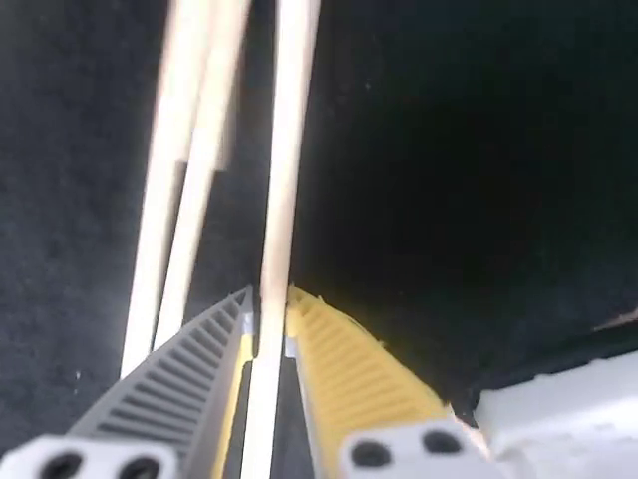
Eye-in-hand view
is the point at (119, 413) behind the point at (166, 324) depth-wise no
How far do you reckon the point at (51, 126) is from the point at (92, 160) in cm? 1.2 cm
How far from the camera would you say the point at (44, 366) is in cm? 14.0 cm
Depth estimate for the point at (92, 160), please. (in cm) 11.4 cm
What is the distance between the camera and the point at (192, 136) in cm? 11.0 cm
